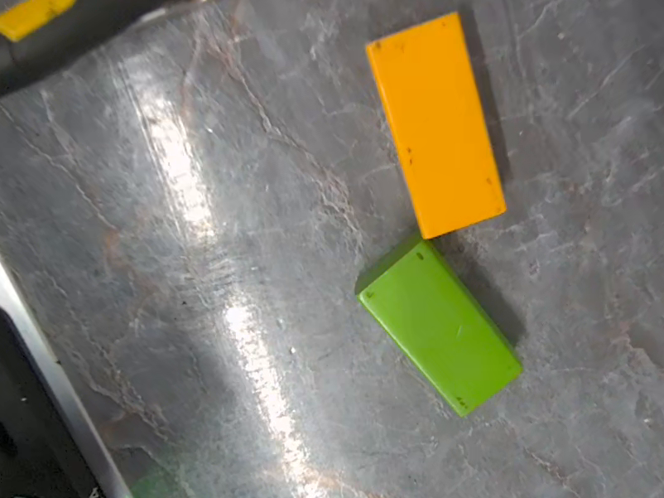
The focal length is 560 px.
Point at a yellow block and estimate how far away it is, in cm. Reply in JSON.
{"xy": [421, 66], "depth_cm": 16.7}
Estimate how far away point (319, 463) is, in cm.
22.5
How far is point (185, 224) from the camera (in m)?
0.192
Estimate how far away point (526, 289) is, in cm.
20.8
